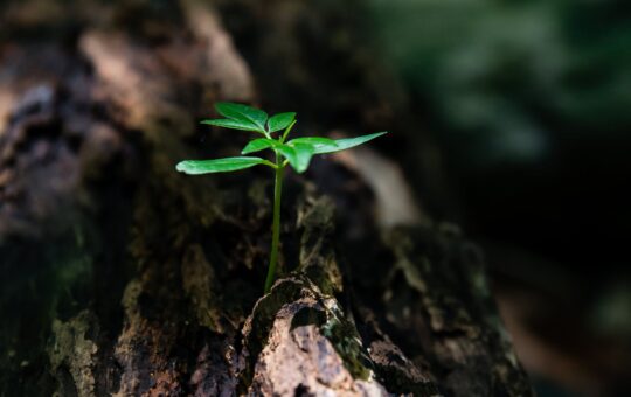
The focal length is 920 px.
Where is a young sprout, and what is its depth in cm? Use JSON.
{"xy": [276, 145], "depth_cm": 29.1}
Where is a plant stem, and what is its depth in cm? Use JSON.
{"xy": [275, 222], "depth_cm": 31.9}
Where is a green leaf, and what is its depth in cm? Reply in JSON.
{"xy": [217, 165], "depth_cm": 29.8}
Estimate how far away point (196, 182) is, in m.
0.405
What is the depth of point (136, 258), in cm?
38.5
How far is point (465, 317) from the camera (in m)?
0.383
